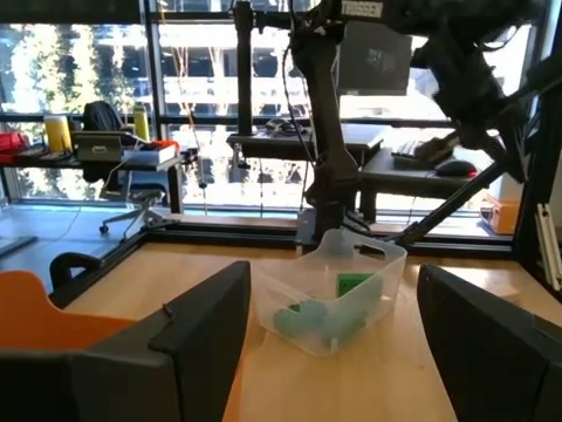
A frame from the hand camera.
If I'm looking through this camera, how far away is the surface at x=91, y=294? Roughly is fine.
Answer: 0.6 m
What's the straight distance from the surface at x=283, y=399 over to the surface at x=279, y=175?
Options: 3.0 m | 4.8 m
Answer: 3.0 m
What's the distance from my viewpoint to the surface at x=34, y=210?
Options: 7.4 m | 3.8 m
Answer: 3.8 m
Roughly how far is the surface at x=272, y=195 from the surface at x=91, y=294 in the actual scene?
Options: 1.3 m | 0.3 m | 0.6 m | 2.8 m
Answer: 2.8 m
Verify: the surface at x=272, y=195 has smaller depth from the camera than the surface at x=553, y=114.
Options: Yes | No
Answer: No
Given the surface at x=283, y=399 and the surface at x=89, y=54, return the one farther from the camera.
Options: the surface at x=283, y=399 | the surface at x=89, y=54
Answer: the surface at x=89, y=54
